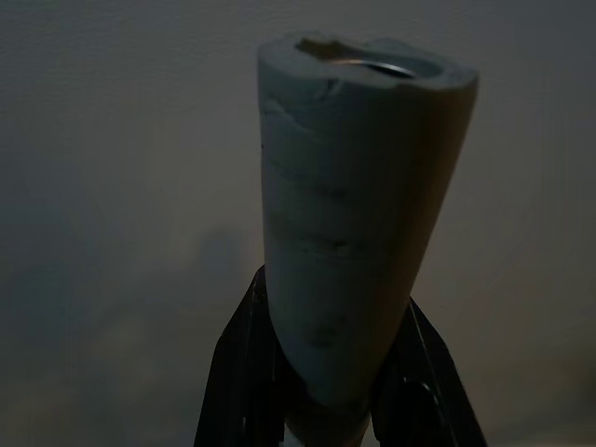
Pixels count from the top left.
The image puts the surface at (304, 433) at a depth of 0.077 metres.
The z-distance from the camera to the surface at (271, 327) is 0.071 metres.
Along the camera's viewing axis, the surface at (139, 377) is 0.304 metres out.
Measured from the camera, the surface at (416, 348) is 0.068 metres away.
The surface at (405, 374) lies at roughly 0.064 metres from the camera.
